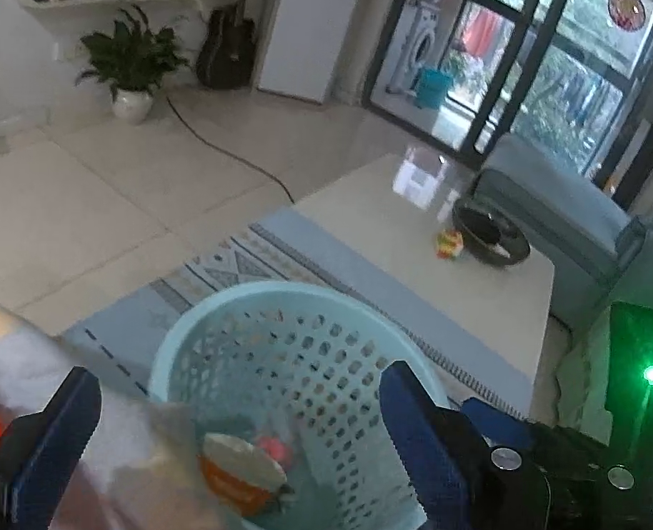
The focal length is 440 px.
Prompt: how far away is the spot at pixel 329,513 from the camera in this shot
Measure in cm. Round it. Write numbers in words.
Response: forty-seven centimetres

Prompt: Which one is less deep in the scene, the spot at pixel 510,130 or the spot at pixel 149,88?
Response: the spot at pixel 149,88

Prompt: Which sits further from the lens, the spot at pixel 141,362 or the spot at pixel 529,391?
Response: the spot at pixel 529,391

Prompt: Does the spot at pixel 343,274 sit beyond the 50 centimetres mark from the camera? (Y/N)
Response: Y

